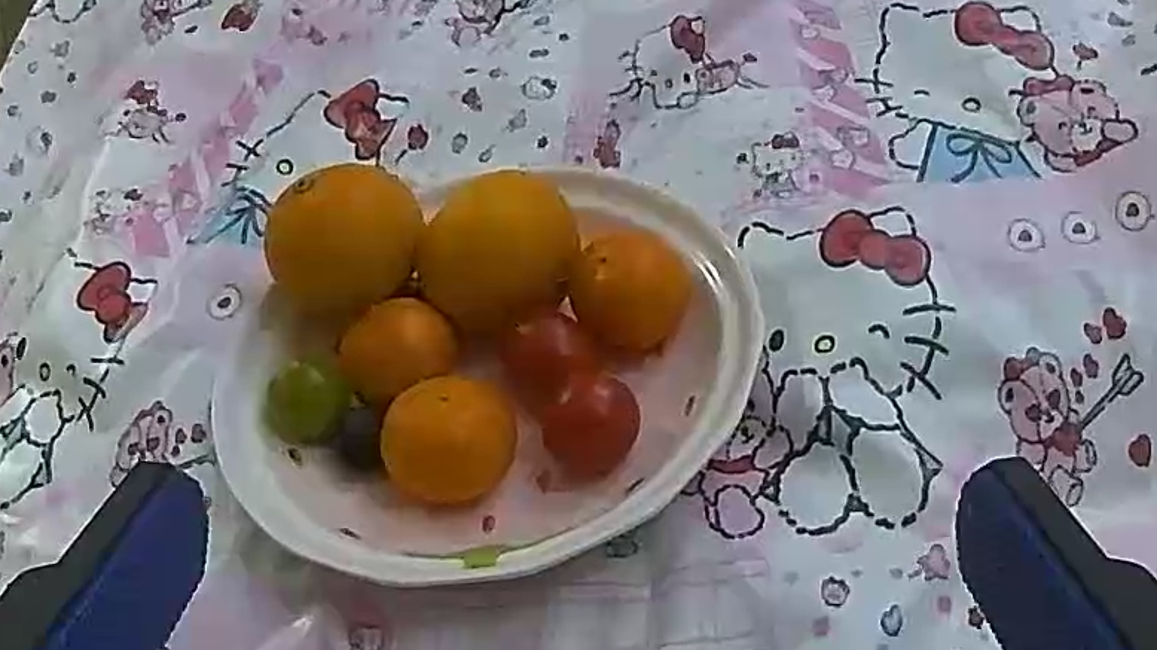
Straight-line distance, the orange @ <495, 250> to the plate @ <708, 396>: 0.090m.
A grasp on the orange @ <495, 250> requires a jaw opening of about 0.062m.
The orange @ <495, 250> has a depth from the camera of 0.323m.
